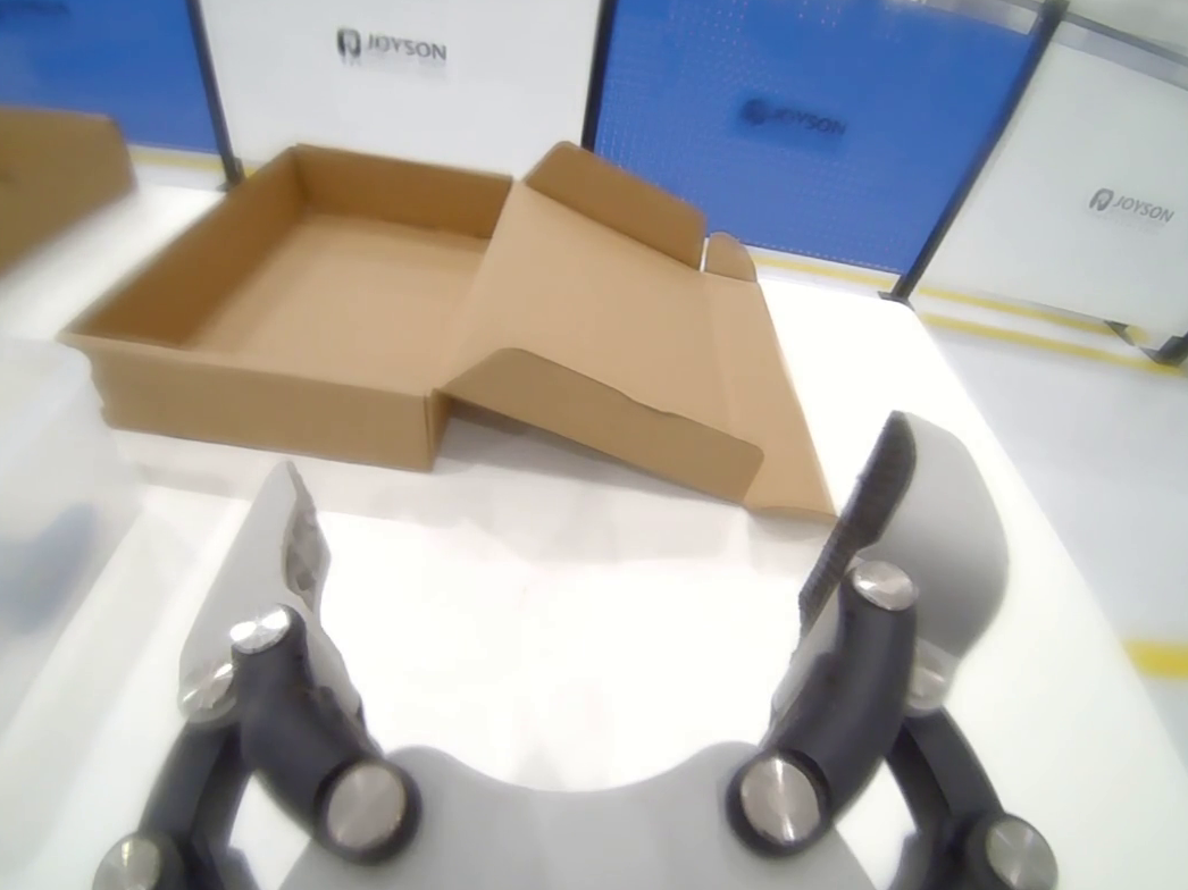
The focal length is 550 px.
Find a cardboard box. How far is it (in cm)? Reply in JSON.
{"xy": [343, 296], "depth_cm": 45.6}
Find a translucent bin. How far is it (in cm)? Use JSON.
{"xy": [5, 484], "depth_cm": 19.9}
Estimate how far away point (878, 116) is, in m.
2.001
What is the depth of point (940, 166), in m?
2.115
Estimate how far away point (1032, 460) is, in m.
1.835
